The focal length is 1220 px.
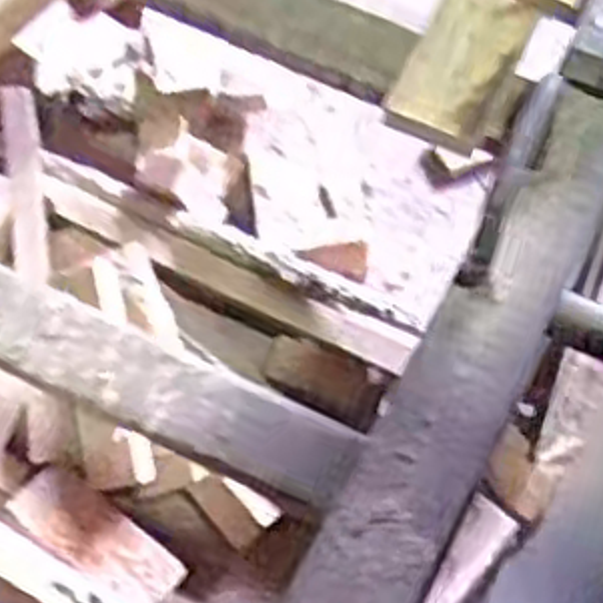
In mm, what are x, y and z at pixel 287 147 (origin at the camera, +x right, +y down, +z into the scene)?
(-16, -176, 1394)

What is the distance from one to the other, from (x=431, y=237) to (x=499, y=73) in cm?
72.5

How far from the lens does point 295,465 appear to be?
67.9cm

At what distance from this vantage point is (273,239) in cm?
137.4

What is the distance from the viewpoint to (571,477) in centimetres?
136.7

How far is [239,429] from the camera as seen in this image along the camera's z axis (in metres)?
0.684

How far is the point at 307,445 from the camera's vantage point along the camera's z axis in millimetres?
675

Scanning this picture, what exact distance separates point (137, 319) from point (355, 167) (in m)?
0.317

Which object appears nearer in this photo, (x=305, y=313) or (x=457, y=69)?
(x=457, y=69)

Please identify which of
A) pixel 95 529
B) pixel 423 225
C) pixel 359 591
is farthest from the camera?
pixel 423 225

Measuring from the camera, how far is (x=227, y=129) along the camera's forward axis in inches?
54.68

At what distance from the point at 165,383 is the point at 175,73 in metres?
0.735

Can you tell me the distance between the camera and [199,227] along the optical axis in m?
1.305

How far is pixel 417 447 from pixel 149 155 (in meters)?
0.822

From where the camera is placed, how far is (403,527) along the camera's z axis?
565mm

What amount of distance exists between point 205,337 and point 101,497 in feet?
0.639

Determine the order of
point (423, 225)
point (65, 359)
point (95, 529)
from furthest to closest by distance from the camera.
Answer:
point (423, 225), point (95, 529), point (65, 359)

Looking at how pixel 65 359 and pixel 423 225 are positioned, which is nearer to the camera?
pixel 65 359

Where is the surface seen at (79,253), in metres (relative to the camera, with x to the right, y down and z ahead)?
(-0.237, -0.053, 1.344)

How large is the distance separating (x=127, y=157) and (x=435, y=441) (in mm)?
877

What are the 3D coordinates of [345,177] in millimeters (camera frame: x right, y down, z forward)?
(51, -143, 1406)

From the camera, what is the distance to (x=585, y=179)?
61.9 cm
